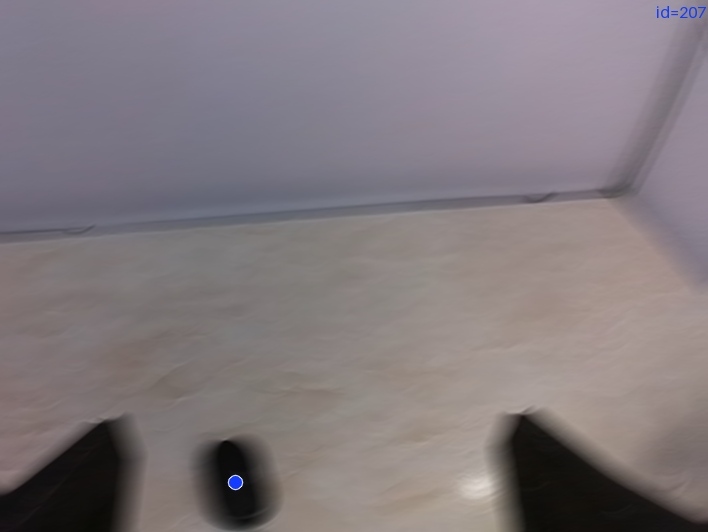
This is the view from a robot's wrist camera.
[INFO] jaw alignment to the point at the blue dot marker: left: 2 inches; down: 7 inches
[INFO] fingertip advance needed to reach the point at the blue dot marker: 4 inches
